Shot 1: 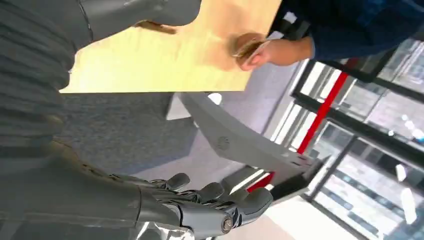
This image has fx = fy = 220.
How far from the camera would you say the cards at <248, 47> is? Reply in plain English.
The scene depth at the cards at <248, 47> is 50.8 centimetres.

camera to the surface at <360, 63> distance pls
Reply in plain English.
The surface at <360, 63> sits 94.7 centimetres from the camera.

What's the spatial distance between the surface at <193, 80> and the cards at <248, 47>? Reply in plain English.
The surface at <193, 80> and the cards at <248, 47> are 15.7 centimetres apart.

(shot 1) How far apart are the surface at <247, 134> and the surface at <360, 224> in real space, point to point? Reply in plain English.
In the real scene, the surface at <247, 134> and the surface at <360, 224> are separated by 308.8 centimetres, point to point.

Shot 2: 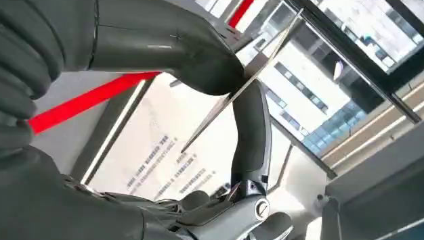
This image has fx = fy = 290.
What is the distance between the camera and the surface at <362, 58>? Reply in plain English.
The range from the camera to the surface at <362, 58> is 273.2 centimetres.

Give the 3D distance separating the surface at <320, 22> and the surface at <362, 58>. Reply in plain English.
The distance from the surface at <320, 22> to the surface at <362, 58> is 56.3 centimetres.

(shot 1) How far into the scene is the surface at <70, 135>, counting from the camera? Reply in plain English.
The estimated depth of the surface at <70, 135> from the camera is 110.6 centimetres.

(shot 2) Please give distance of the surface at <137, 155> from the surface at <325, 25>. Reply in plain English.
The estimated distance from the surface at <325, 25> to the surface at <137, 155> is 265.0 centimetres.

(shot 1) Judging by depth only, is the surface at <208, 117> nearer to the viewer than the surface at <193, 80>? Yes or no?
No.

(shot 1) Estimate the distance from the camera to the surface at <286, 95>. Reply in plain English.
The scene depth at the surface at <286, 95> is 316.6 centimetres.

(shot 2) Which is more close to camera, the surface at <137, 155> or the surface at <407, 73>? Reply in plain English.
Measured from the camera, the closer of the surface at <137, 155> and the surface at <407, 73> is the surface at <407, 73>.

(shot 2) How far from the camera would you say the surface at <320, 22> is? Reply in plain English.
From the look of it, the surface at <320, 22> is 290.6 centimetres from the camera.

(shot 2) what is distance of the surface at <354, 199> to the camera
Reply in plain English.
The estimated depth of the surface at <354, 199> from the camera is 311.1 centimetres.

